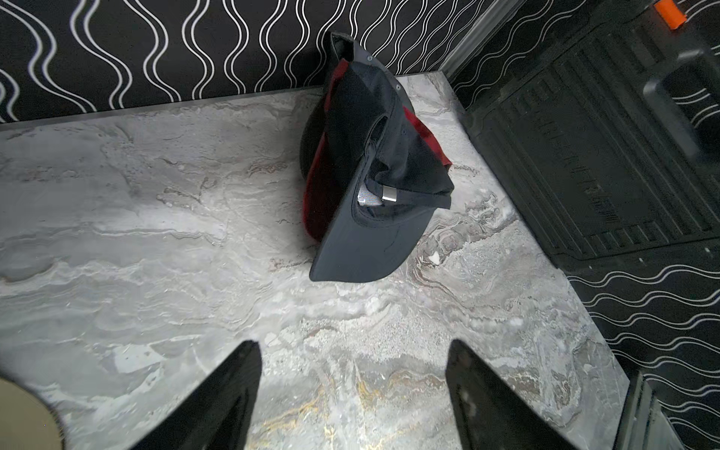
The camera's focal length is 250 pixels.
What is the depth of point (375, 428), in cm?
27.0
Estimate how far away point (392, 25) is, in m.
0.402
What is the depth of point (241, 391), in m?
0.083
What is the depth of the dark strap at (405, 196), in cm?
31.2
